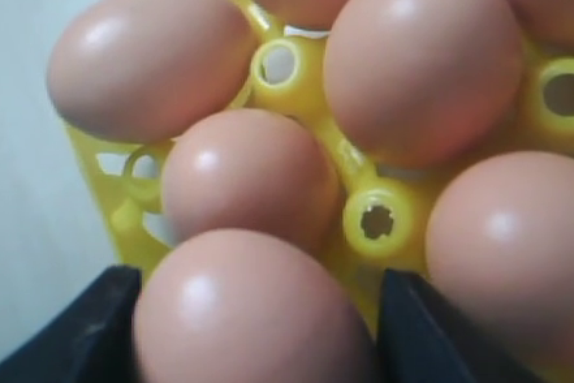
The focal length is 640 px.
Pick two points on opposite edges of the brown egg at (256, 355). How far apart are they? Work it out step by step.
True span ≈ 3.8 cm
Edges: (134, 355), (375, 355)
Span in the image = 375 - 134 = 241 px
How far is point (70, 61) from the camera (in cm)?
16.6
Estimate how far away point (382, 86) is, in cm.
13.1
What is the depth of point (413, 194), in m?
0.145
